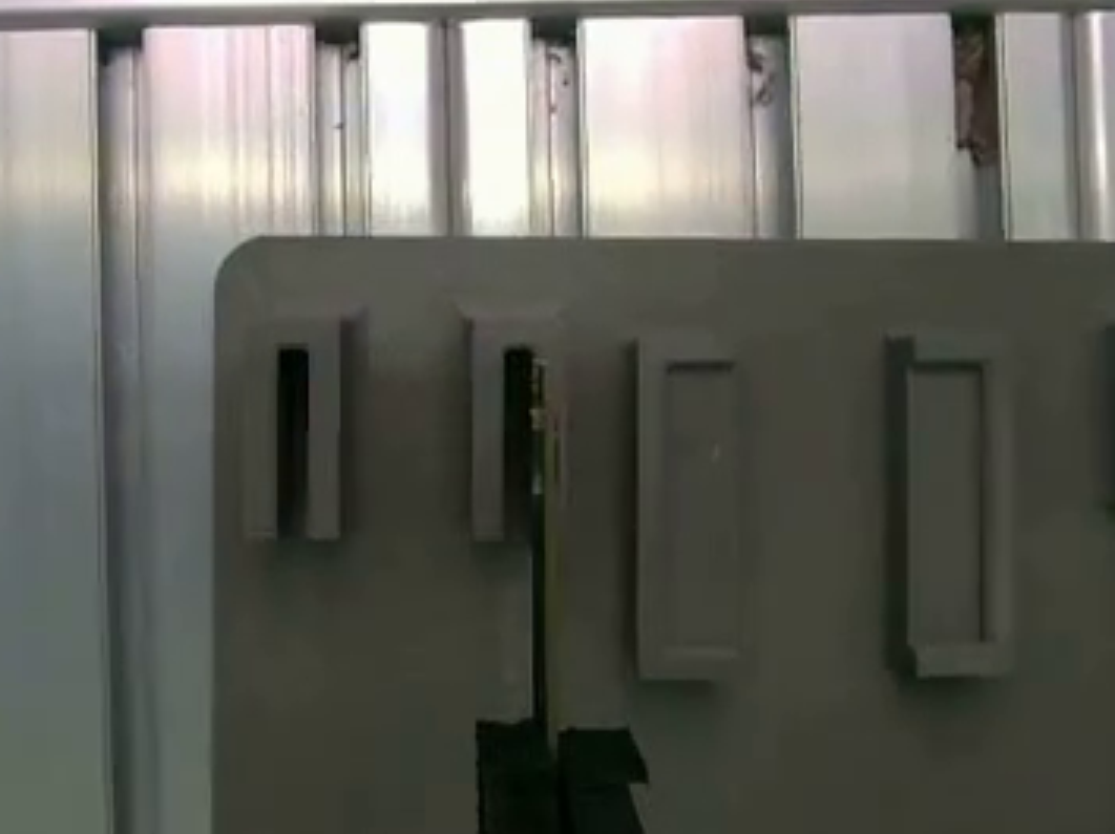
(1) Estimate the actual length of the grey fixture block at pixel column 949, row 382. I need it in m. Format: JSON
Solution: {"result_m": 0.058}
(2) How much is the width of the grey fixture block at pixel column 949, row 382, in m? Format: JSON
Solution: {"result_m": 0.020}
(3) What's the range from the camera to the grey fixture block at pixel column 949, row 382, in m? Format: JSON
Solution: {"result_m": 0.215}
